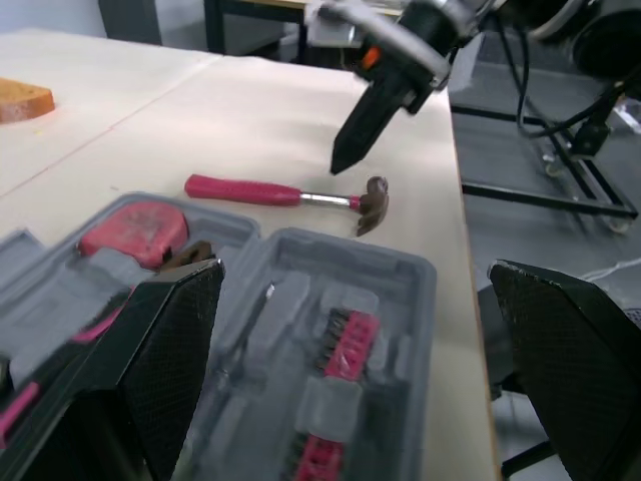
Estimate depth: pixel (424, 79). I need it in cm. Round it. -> 27 cm
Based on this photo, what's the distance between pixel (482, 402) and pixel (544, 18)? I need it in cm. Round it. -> 28 cm
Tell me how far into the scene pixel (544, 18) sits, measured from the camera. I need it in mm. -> 295 mm
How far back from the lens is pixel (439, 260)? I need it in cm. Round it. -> 30 cm
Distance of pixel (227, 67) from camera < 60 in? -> Yep
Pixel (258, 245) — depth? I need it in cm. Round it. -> 28 cm
